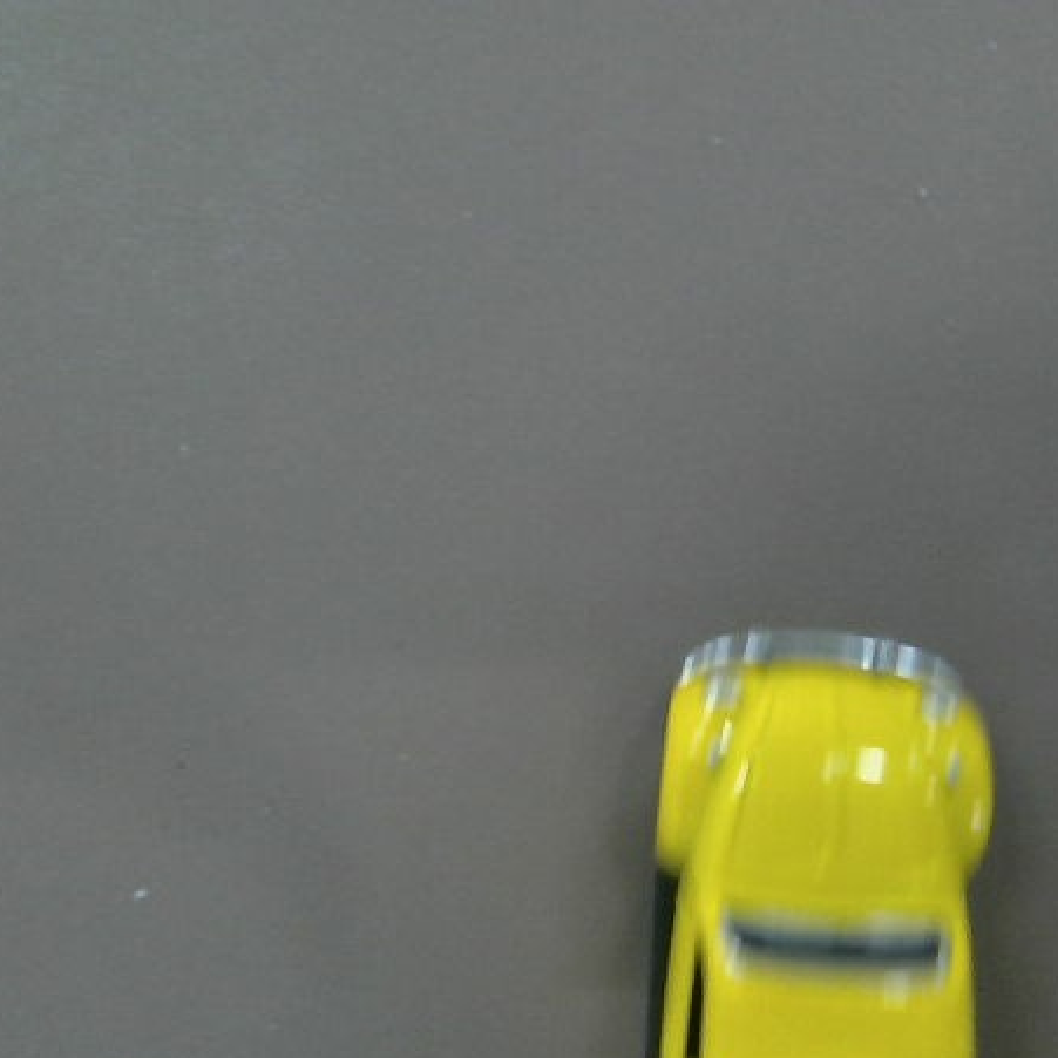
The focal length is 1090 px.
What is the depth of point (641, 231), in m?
0.180
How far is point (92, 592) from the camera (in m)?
0.174
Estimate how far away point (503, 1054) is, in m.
0.171
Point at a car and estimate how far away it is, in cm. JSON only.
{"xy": [829, 763], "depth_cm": 14.0}
